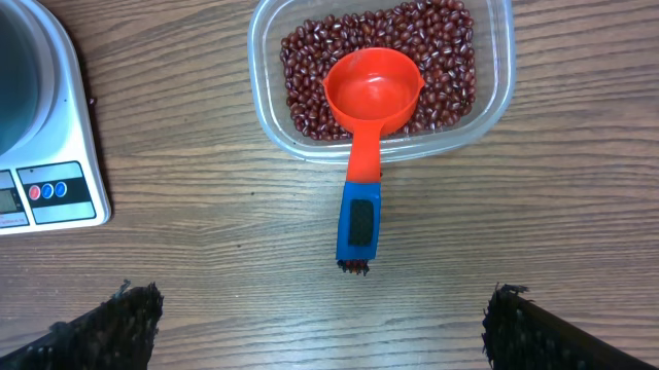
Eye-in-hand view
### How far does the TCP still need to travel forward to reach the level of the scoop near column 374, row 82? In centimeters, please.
around 18.3 cm

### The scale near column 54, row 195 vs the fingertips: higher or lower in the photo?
higher

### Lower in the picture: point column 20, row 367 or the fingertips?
point column 20, row 367

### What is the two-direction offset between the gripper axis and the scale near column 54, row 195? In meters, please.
0.256 m left, 0.068 m down

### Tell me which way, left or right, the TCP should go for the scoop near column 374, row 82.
right

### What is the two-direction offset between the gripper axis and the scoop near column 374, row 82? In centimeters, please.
3.4 cm right, 3.6 cm up

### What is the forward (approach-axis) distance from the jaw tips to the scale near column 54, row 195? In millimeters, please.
around 203 mm

